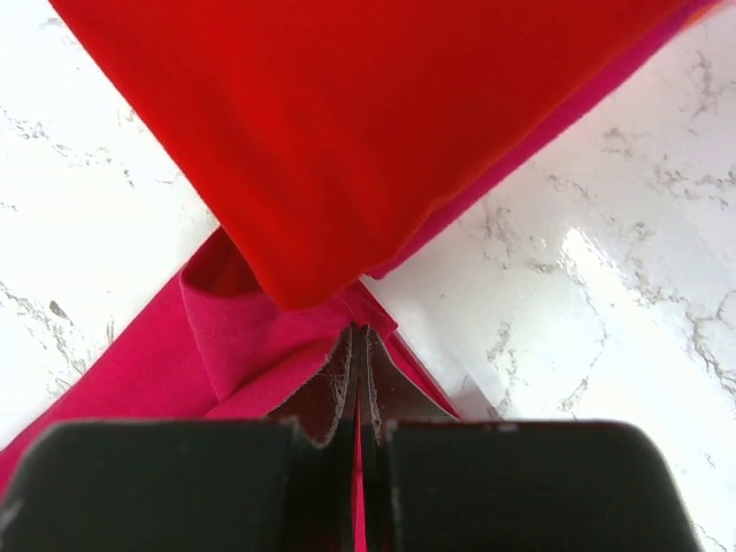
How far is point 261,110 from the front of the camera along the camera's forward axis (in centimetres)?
11.8

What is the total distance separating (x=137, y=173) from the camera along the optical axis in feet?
0.722

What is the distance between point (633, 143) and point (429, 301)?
0.091 metres

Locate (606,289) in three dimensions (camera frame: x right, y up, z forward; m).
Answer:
(0.087, -0.004, 0.161)

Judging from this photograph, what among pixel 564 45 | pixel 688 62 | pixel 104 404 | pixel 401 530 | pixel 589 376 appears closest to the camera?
pixel 401 530

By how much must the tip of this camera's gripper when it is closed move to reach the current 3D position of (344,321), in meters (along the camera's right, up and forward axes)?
(-0.007, 0.002, 0.040)

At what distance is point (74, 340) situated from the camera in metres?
0.251

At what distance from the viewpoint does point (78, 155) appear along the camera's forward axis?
23.0 cm

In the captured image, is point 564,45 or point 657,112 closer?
point 564,45

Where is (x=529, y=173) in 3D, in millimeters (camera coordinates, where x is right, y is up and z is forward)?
(60, 38, 164)

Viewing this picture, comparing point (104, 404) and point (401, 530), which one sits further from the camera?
point (104, 404)

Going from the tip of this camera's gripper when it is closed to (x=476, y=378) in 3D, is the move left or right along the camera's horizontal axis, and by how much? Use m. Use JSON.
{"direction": "right", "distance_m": 0.047}

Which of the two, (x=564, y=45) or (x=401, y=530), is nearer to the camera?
(x=401, y=530)

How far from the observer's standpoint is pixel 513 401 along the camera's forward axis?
0.178m

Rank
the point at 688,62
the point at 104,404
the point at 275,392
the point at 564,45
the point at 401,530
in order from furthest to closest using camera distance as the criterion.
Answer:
the point at 104,404
the point at 275,392
the point at 688,62
the point at 564,45
the point at 401,530

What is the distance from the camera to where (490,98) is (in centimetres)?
10.7

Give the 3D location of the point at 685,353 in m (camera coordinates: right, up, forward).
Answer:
(0.113, -0.027, 0.156)

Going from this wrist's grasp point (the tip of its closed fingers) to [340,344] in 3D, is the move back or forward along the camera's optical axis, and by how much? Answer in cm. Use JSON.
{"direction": "back", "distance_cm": 2.2}

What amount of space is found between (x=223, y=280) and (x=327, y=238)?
0.104 meters

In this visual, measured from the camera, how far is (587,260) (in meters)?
0.162

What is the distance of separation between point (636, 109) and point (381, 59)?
9.8 centimetres

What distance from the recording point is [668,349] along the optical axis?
0.518ft

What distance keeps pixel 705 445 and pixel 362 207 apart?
0.495 ft

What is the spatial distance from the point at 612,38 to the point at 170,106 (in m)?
0.115

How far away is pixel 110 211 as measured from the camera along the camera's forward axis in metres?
0.229

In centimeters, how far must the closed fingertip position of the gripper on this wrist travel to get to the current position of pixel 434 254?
5.1

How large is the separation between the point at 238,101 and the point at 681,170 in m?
0.143
